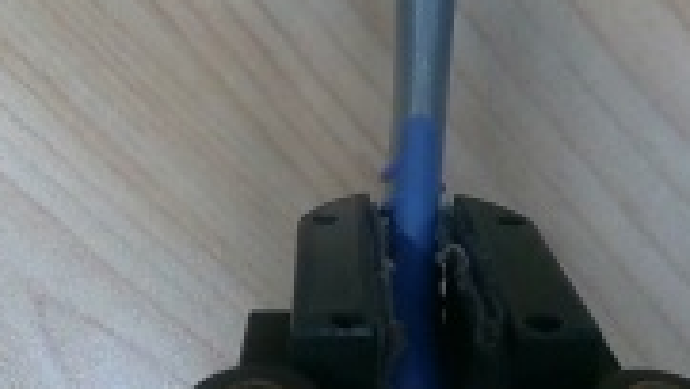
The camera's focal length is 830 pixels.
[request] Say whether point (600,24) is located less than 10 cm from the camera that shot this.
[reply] No.
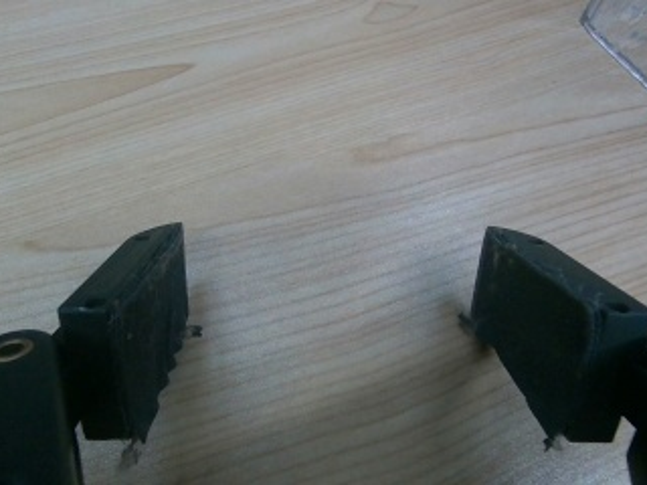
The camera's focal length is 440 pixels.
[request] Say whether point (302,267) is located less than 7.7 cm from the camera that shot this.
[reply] No.
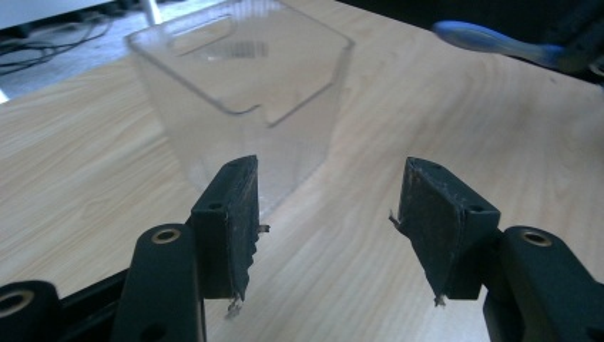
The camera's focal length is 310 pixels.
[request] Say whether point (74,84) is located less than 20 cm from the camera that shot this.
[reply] No.
